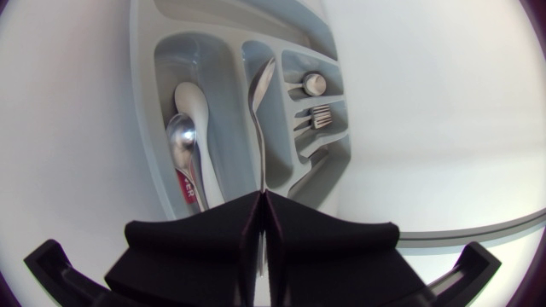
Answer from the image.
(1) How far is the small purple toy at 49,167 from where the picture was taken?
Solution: I can't answer that: there isn't a small purple toy in the photo.
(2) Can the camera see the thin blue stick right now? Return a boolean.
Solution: False
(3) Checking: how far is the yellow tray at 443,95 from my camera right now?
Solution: There isn't a yellow tray in this view.
